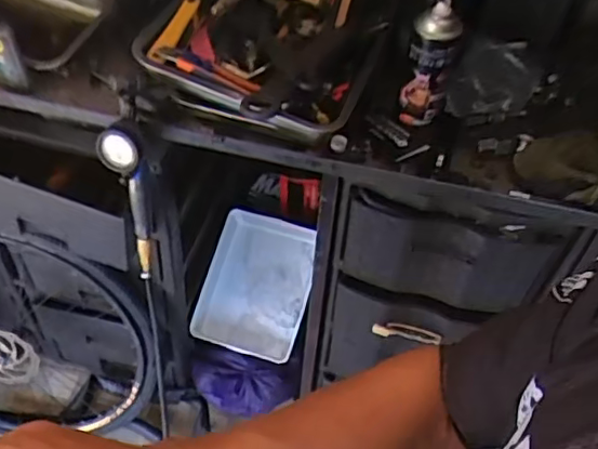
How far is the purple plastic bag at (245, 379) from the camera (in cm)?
149.5
